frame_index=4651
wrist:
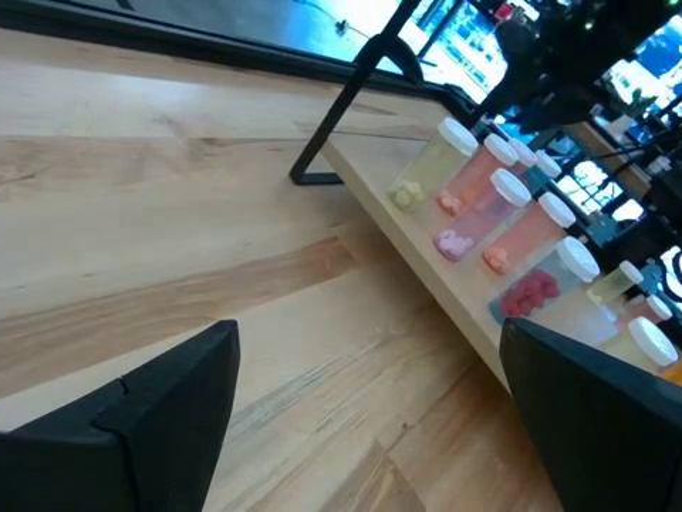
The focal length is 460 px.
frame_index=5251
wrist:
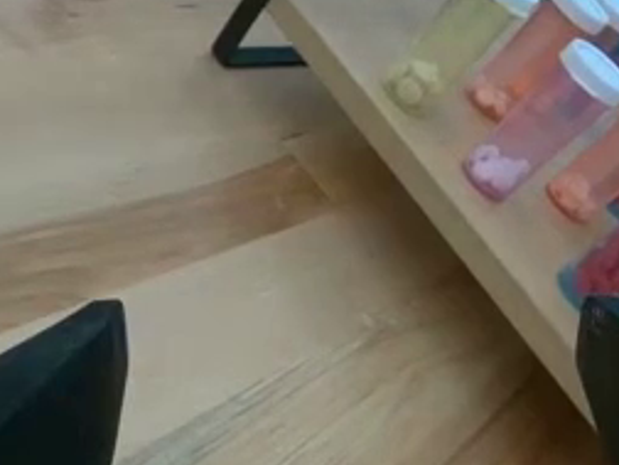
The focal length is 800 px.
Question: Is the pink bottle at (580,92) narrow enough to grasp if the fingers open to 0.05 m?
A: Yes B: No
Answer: A: Yes

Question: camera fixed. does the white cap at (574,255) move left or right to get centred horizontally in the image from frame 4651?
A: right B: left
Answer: B: left

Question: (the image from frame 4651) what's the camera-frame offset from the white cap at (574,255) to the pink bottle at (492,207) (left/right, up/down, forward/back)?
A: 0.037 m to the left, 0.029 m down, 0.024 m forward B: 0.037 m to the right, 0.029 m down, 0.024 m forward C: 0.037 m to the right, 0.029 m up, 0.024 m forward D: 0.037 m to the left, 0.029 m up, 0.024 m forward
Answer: D: 0.037 m to the left, 0.029 m up, 0.024 m forward

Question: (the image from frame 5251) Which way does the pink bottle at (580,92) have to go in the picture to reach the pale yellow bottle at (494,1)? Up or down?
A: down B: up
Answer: B: up

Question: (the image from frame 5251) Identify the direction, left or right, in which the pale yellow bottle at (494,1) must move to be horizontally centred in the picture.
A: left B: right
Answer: A: left

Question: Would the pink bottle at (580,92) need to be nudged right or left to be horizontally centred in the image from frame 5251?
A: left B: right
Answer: A: left

